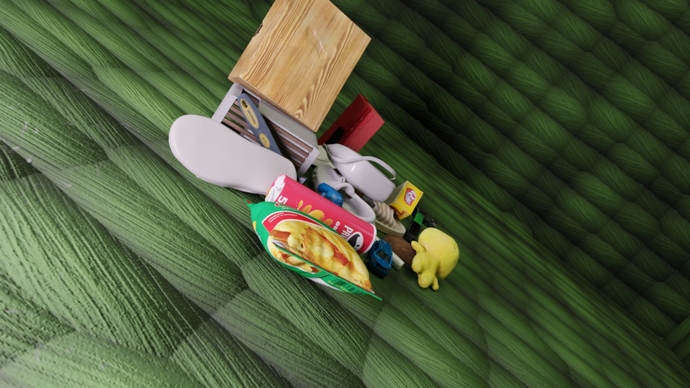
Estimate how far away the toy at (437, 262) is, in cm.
121.6
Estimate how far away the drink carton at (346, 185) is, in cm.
144.7
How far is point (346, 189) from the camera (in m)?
1.14
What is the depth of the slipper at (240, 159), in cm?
94.1
